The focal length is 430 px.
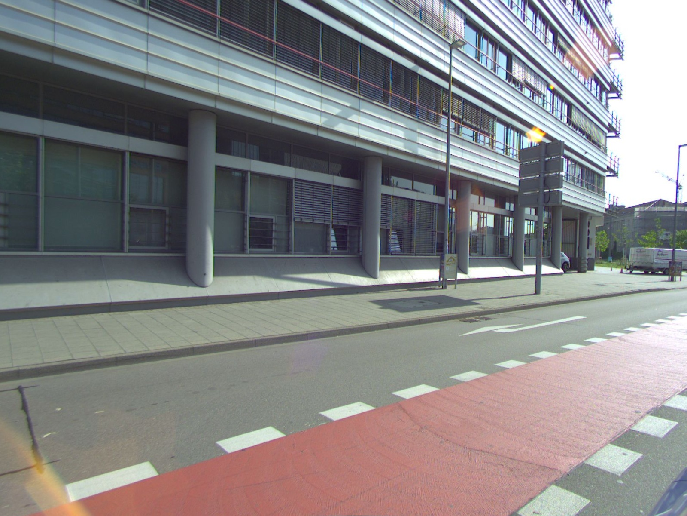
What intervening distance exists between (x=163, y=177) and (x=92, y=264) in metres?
2.58

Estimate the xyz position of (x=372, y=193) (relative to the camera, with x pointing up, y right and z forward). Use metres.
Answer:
(2.04, 0.99, 14.01)

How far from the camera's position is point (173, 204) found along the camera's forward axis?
1031 centimetres

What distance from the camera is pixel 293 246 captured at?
1260 cm

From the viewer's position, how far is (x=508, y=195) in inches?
893

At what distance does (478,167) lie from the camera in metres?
17.7

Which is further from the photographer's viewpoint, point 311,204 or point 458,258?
point 458,258

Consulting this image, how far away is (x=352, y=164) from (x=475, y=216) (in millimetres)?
8908

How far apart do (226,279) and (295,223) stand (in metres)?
3.16

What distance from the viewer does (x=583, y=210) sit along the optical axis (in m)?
30.9

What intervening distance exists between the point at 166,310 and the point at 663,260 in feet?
125

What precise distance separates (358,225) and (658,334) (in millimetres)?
9005

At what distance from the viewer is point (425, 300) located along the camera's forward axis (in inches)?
478

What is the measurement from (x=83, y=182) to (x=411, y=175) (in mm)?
11184

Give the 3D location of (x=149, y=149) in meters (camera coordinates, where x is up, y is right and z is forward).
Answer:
(2.33, -4.33, 9.71)

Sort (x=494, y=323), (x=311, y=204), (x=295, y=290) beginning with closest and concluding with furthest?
(x=494, y=323) → (x=295, y=290) → (x=311, y=204)

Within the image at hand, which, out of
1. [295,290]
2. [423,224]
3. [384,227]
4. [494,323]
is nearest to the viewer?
[494,323]

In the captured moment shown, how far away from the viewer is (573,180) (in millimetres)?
26233

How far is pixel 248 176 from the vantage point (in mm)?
11522

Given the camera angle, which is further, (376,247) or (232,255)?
(376,247)

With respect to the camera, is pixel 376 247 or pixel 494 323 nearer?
pixel 494 323

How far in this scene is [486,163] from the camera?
59.4ft

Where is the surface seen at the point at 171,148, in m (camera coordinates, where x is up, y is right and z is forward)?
(2.44, -3.97, 10.00)
